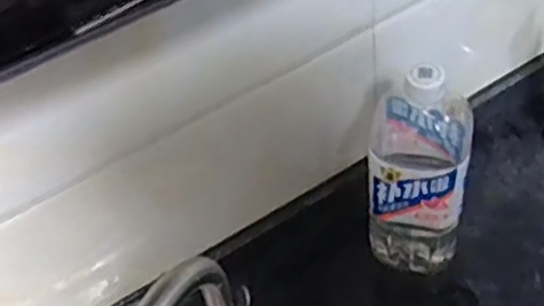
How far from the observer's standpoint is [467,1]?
0.743 m

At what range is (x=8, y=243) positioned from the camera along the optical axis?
505 millimetres

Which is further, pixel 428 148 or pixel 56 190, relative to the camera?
pixel 428 148

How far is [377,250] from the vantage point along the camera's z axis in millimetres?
654

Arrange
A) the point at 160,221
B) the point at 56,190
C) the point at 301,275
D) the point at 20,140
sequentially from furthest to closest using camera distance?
the point at 301,275, the point at 160,221, the point at 56,190, the point at 20,140

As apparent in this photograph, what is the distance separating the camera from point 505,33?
74.4 cm

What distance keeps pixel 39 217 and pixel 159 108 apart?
0.375 feet

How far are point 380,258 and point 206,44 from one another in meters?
0.275

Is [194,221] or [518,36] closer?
[194,221]

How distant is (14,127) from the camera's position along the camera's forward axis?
440mm

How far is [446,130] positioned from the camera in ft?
2.005

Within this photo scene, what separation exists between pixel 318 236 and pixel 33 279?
0.925ft

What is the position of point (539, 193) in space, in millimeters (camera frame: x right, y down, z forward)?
(274, 41, 707)

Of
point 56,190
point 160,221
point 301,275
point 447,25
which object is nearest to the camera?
point 56,190

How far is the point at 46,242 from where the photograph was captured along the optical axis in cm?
52.8

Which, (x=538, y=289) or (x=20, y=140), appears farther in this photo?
(x=538, y=289)

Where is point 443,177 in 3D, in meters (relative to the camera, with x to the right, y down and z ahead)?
(0.133, 0.019, 0.540)

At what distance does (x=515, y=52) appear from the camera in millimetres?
756

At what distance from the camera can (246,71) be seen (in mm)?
538

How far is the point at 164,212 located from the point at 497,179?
14.18 inches

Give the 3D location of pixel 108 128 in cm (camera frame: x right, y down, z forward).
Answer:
(-11.5, -1.7, 49.3)

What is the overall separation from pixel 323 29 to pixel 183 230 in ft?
0.674

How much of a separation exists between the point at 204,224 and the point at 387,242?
0.545 feet
